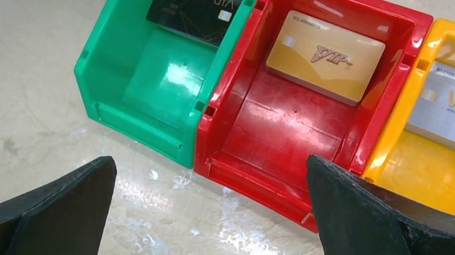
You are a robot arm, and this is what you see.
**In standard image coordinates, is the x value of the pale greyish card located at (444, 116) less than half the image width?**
no

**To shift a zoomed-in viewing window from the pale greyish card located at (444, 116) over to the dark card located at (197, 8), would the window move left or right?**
left

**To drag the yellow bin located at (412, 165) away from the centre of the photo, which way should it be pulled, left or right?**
right

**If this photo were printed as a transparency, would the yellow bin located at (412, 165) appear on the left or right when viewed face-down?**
left

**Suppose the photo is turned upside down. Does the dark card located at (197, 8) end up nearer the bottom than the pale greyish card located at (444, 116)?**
yes

